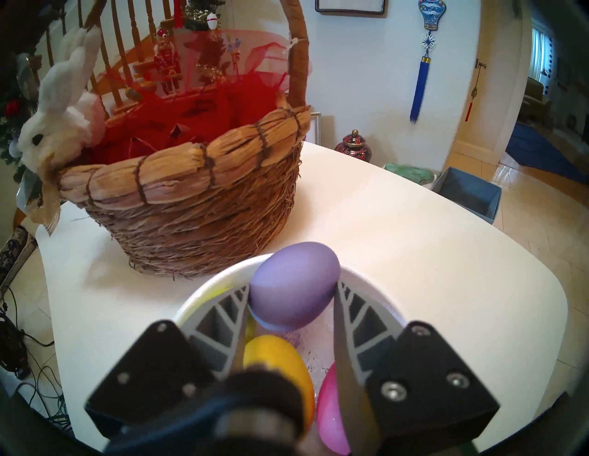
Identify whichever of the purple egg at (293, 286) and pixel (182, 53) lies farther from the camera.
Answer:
pixel (182, 53)
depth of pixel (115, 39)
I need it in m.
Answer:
0.866 meters
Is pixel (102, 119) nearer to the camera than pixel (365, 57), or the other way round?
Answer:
pixel (102, 119)
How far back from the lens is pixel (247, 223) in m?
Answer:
0.179 meters
